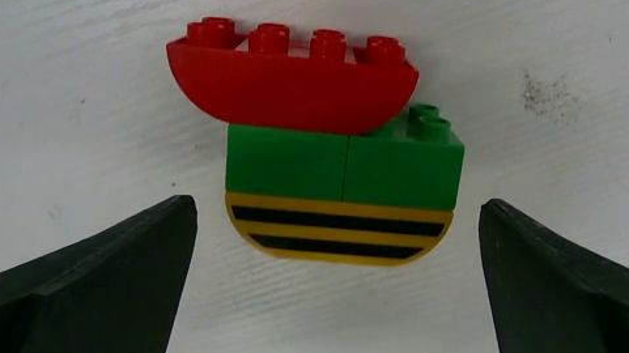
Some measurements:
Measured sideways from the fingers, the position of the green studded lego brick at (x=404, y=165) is 2cm to the right.
